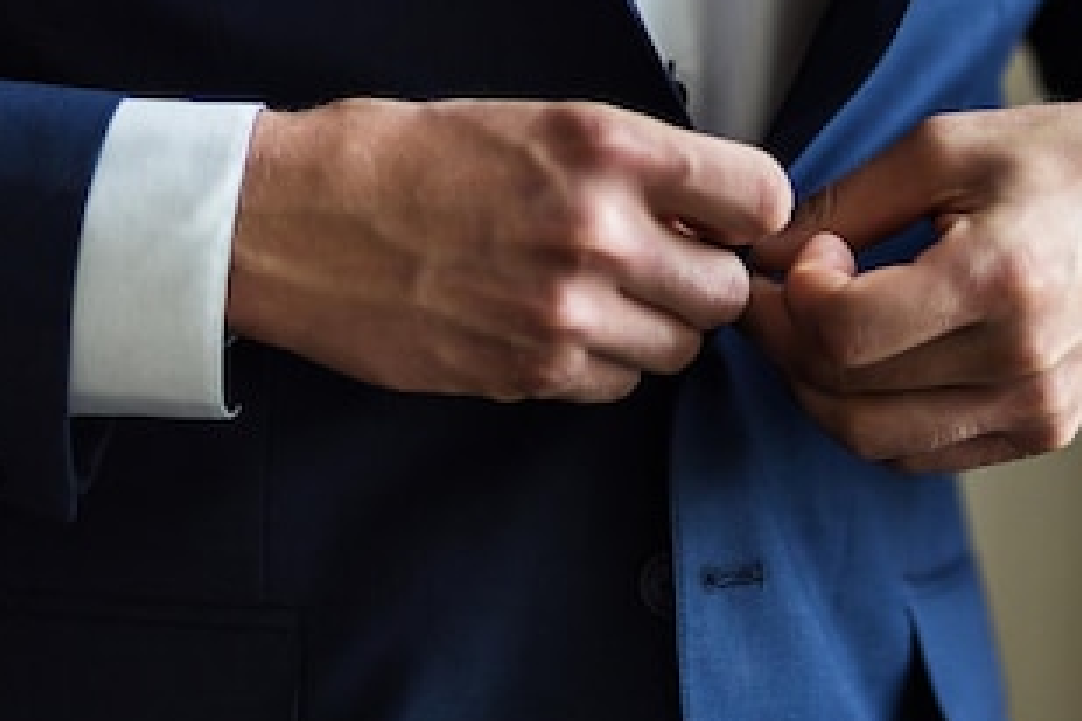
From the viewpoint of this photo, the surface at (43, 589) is 103.1 cm away.
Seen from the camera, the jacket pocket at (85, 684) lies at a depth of 102.2 cm.
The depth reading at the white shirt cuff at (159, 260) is 95.7 cm.
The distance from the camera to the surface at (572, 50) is 102.2 cm.
